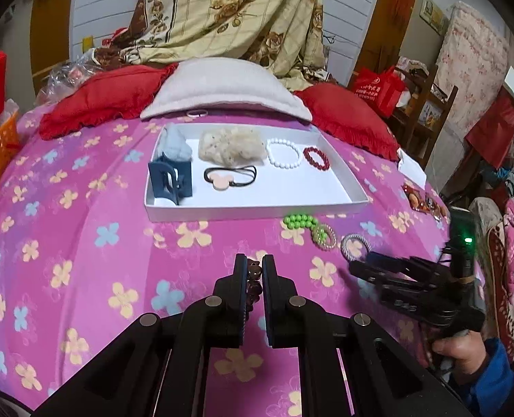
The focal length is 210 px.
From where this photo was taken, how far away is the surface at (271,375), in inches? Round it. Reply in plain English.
The z-distance from the camera to the surface at (271,375) is 6 in.

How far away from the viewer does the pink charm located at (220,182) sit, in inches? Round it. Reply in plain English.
In this image, the depth of the pink charm located at (220,182) is roughly 12 in.

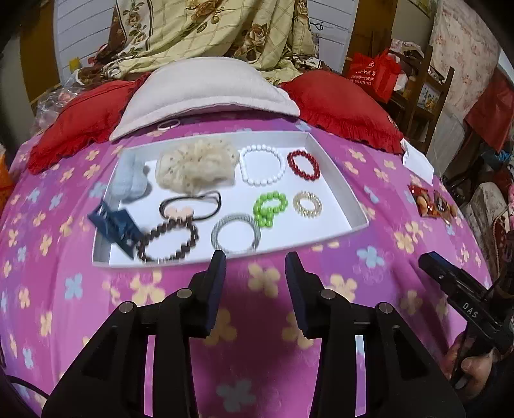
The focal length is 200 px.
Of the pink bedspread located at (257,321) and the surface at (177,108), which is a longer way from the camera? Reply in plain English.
As for the pink bedspread located at (257,321) and the surface at (177,108), the farther away is the surface at (177,108).

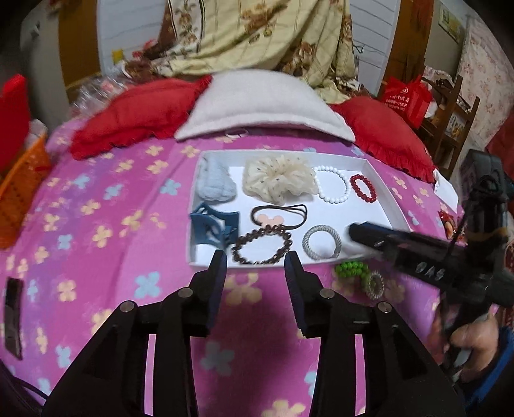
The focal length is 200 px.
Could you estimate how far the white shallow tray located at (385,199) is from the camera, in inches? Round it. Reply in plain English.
The white shallow tray located at (385,199) lies at roughly 12 in from the camera.

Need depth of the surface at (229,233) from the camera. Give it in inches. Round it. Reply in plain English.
From the viewpoint of this photo, the surface at (229,233) is 9 in away.

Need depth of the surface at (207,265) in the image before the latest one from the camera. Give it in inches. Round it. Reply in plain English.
The camera is separated from the surface at (207,265) in the image before the latest one by 8 in.

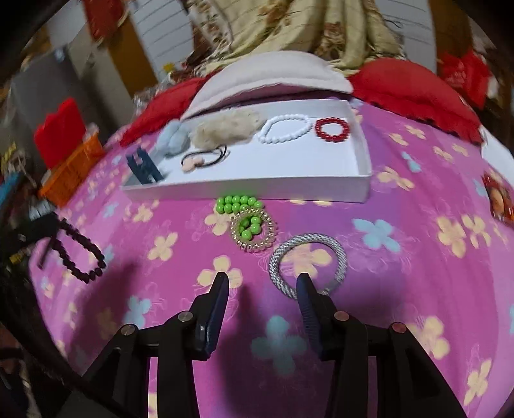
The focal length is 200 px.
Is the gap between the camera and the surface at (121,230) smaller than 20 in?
yes

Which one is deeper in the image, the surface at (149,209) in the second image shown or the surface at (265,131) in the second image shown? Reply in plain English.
Of the surface at (265,131) in the second image shown and the surface at (149,209) in the second image shown, the camera is farther from the surface at (265,131) in the second image shown.

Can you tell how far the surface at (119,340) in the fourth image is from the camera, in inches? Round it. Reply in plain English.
The z-distance from the camera to the surface at (119,340) in the fourth image is 2 in.

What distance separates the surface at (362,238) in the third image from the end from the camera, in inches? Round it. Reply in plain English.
As far as I can tell, the surface at (362,238) in the third image from the end is 10 in from the camera.

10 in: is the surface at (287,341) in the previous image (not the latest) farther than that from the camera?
no

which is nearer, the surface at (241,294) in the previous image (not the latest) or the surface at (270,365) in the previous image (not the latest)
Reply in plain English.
Measured from the camera, the closer of the surface at (241,294) in the previous image (not the latest) and the surface at (270,365) in the previous image (not the latest) is the surface at (270,365) in the previous image (not the latest).

